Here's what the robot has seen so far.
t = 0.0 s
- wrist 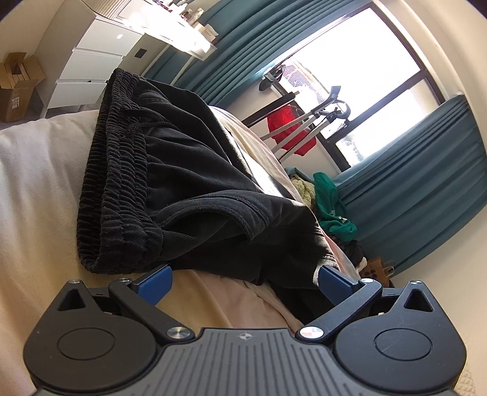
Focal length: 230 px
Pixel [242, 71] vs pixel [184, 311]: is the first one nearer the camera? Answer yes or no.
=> no
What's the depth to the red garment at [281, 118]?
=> 1341 millimeters
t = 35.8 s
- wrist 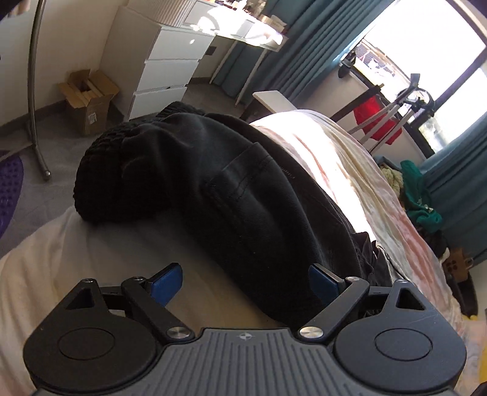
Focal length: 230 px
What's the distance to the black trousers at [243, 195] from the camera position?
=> 196 millimeters
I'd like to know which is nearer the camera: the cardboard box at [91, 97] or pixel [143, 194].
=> pixel [143, 194]
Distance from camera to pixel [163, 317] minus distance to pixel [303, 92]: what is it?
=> -1511 millimeters
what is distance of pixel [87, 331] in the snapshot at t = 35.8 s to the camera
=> 51 millimeters
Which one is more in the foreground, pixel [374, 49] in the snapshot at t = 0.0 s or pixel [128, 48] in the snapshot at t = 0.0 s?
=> pixel [128, 48] in the snapshot at t = 0.0 s
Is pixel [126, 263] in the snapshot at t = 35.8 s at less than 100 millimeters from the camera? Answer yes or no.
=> no
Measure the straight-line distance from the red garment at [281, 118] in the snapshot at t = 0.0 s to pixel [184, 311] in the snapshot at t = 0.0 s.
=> 1362 millimeters
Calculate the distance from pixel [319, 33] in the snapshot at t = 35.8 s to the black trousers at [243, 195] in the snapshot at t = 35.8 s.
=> 1830 millimeters
